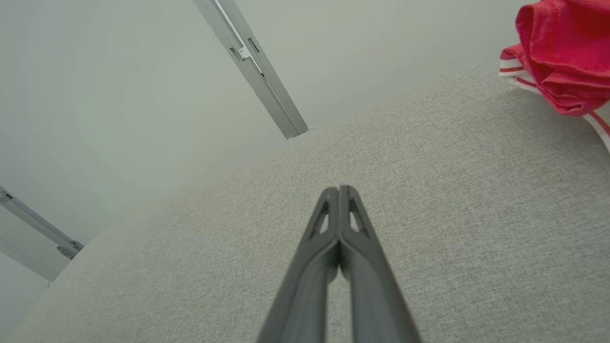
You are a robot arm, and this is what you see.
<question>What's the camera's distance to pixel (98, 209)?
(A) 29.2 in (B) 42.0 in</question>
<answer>B</answer>
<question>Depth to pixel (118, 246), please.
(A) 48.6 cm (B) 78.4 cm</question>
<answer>A</answer>
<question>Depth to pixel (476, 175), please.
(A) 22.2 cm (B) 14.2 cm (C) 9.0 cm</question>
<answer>A</answer>
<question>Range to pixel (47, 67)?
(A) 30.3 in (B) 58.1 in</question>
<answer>A</answer>
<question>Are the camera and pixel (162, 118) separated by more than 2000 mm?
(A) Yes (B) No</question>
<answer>B</answer>
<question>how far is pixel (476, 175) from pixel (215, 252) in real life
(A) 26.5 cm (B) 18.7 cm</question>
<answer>A</answer>
